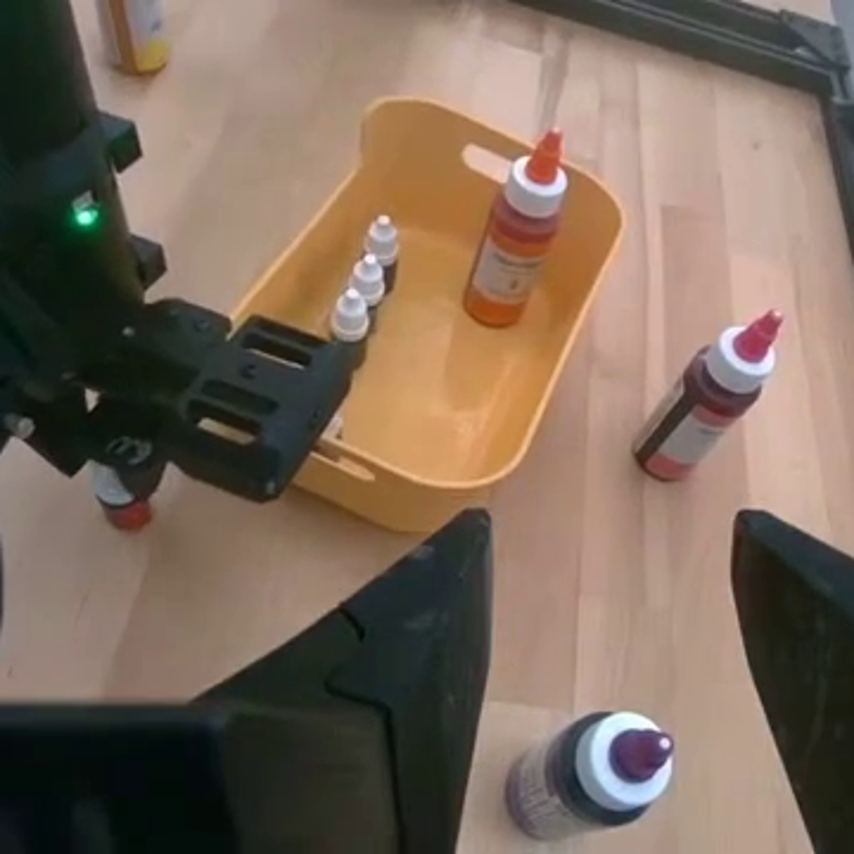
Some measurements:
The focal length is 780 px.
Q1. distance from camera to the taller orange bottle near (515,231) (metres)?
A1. 0.371 metres, roughly.

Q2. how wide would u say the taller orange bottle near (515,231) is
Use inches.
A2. I'd put it at 1.3 inches.

